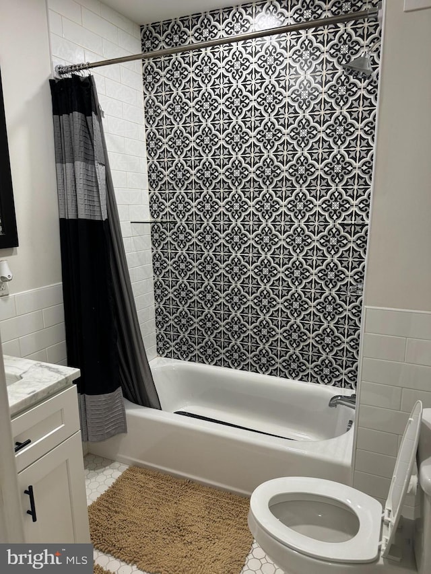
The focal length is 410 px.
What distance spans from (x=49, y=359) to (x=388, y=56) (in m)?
2.17

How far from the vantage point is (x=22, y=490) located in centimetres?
140

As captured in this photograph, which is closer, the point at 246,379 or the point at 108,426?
the point at 108,426

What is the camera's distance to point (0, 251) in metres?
1.99

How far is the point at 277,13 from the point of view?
2488 millimetres

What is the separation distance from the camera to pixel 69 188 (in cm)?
224

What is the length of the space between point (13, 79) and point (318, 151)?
1.69 metres

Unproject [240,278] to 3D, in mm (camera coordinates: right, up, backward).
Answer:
(176, 56, -2879)

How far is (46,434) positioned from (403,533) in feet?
4.25

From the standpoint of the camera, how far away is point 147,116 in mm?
2951

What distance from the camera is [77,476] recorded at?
1.67 m

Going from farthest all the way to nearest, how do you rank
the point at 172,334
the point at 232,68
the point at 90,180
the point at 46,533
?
the point at 172,334 → the point at 232,68 → the point at 90,180 → the point at 46,533

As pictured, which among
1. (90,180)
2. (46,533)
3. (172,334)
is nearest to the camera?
(46,533)

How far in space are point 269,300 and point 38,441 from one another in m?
1.74

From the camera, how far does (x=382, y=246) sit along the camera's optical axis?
1691 millimetres

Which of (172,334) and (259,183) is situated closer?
(259,183)

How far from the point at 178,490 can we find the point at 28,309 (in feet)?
4.21

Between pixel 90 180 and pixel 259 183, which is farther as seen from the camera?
pixel 259 183

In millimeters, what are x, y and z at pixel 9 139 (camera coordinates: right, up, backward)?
(-997, 715, -2004)

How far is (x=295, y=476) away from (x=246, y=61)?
2.44 meters

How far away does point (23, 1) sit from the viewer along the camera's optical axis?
2.01 metres

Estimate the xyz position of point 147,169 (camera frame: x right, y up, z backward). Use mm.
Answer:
(-494, 855, -3018)

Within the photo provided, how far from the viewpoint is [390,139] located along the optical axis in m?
1.61
